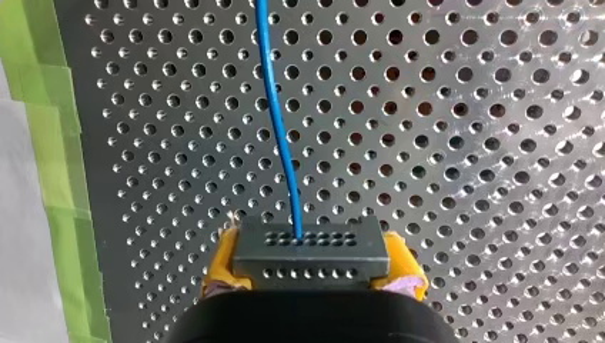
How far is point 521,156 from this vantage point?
258 mm

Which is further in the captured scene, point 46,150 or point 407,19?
point 46,150

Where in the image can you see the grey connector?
[310,247]

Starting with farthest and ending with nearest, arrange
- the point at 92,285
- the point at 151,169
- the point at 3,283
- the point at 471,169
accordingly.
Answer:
1. the point at 3,283
2. the point at 92,285
3. the point at 151,169
4. the point at 471,169

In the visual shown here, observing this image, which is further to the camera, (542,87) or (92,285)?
(92,285)

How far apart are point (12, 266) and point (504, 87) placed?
1.362 ft

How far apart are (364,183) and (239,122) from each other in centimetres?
9.2

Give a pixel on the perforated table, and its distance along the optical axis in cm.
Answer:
(463,143), 26.2 cm

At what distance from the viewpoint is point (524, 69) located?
24.0 centimetres

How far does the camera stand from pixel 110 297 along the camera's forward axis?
364mm

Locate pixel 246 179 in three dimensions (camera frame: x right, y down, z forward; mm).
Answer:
(-40, -3, 297)

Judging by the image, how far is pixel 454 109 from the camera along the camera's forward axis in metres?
0.26

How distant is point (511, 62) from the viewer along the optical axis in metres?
0.24

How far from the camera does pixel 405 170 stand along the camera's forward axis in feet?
0.90

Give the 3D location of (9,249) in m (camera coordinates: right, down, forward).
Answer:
(-0.255, 0.057, 0.372)

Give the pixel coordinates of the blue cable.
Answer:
(277, 122)

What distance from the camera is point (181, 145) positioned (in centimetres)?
29.6

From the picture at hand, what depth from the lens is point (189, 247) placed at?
328 mm

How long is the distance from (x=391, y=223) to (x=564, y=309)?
0.425 feet

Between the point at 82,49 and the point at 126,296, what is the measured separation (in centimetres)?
19.7
